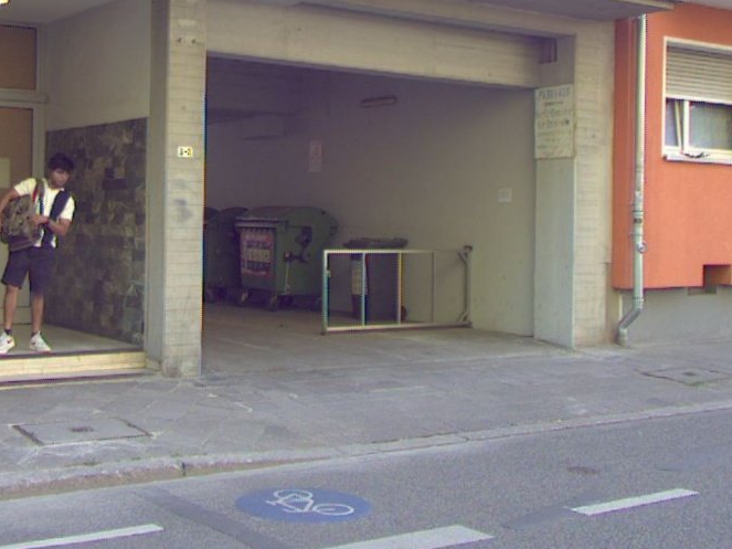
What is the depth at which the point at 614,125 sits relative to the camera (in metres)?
13.0

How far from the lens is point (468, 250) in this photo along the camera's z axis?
553 inches

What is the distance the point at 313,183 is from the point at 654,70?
519 cm

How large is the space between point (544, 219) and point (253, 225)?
444 centimetres

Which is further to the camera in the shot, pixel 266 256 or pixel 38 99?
pixel 266 256

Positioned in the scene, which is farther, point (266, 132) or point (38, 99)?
point (266, 132)

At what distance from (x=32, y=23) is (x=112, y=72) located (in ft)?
5.94

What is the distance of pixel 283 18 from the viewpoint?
10724 mm

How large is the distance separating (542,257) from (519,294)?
65 cm

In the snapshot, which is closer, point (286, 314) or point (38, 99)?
point (38, 99)

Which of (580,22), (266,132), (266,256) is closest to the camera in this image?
(580,22)

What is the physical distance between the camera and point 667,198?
44.5ft

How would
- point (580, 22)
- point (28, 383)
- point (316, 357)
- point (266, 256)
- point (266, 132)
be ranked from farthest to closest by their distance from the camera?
point (266, 132) → point (266, 256) → point (580, 22) → point (316, 357) → point (28, 383)

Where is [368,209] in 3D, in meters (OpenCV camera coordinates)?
(-0.02, -0.88, 15.44)

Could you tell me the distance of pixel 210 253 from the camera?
16.4 m

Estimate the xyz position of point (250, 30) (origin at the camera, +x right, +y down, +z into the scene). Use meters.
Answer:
(-1.12, -2.26, 10.40)

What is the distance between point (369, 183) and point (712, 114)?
4476 mm

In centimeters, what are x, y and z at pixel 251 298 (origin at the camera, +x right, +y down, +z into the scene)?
(-170, 34, 1587)

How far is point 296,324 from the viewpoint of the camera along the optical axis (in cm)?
1278

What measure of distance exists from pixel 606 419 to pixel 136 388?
144 inches

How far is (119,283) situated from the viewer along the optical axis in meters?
9.72

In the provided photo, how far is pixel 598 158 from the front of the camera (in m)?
13.0

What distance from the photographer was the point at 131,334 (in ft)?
31.5
